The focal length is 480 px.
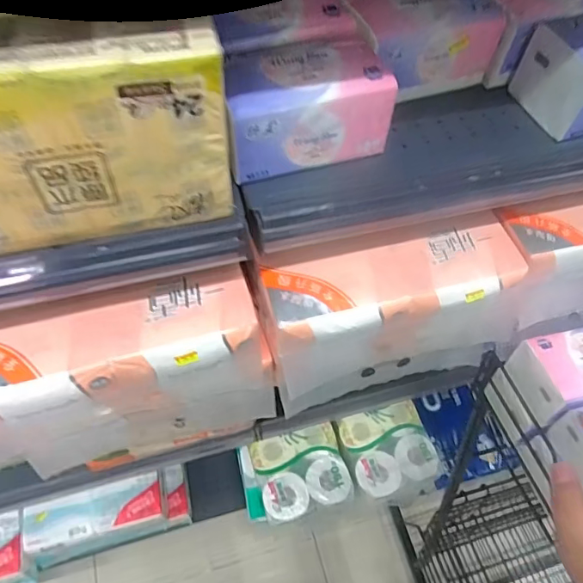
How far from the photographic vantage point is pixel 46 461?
55.1 centimetres

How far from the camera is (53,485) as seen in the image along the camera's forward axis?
3.545ft

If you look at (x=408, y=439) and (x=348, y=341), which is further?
(x=408, y=439)

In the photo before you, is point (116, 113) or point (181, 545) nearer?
point (116, 113)

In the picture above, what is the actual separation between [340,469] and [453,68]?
86.0 centimetres

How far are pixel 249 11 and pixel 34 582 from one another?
4.186 ft

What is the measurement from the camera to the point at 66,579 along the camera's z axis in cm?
128.0

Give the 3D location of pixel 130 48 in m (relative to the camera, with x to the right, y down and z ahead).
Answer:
(-0.094, -0.142, 0.282)

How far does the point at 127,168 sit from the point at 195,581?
1.309 meters

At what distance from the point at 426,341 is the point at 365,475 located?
62.8 centimetres

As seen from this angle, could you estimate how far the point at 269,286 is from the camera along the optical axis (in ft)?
1.609

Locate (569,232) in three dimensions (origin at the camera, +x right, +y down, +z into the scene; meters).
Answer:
(0.319, -0.068, 0.553)

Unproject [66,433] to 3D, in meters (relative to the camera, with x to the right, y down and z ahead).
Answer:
(-0.242, 0.153, 0.518)

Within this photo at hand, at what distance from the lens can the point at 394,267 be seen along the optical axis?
517 mm

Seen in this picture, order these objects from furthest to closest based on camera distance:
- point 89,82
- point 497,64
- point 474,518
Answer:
1. point 474,518
2. point 497,64
3. point 89,82

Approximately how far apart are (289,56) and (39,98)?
0.668 ft

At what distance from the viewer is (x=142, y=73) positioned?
283mm

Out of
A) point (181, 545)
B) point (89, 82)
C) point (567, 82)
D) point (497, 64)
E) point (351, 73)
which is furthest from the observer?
point (181, 545)

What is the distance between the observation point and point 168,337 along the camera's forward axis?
0.460 m

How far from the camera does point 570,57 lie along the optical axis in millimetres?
438

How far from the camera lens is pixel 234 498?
126.8 cm

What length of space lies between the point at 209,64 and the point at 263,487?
94.8cm

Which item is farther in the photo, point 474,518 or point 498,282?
point 474,518
